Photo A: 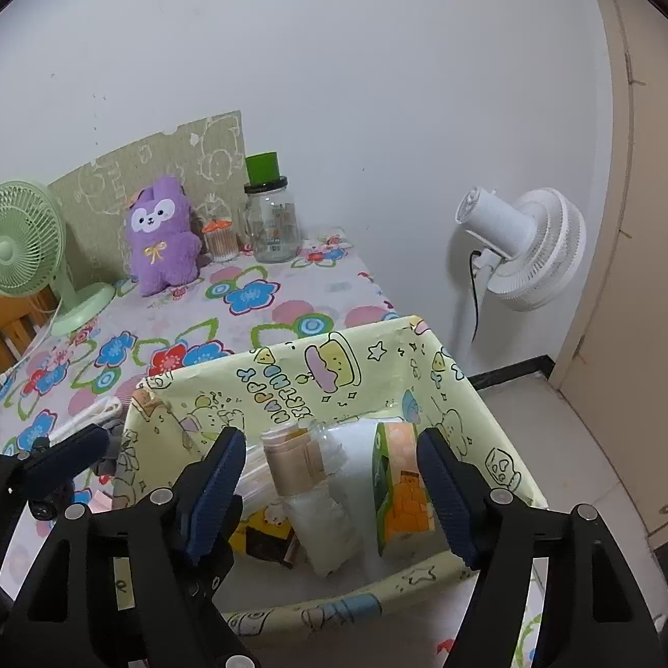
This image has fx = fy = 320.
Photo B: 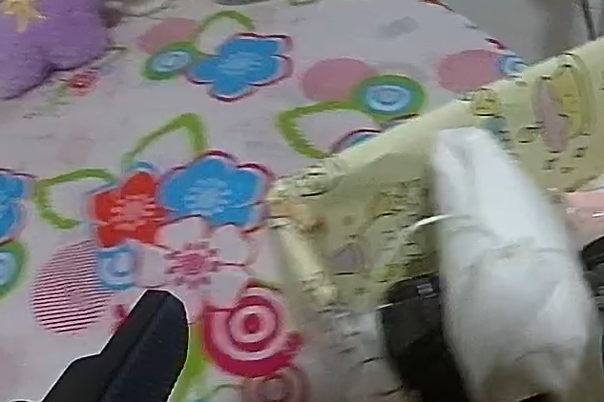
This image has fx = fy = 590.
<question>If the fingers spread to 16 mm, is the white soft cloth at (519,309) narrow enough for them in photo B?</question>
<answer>no</answer>
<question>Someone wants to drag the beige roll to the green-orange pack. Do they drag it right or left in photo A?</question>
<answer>right</answer>
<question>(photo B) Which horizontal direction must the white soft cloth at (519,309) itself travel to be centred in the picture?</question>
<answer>left</answer>
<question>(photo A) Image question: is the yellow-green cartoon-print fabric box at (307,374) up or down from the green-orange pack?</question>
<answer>up</answer>
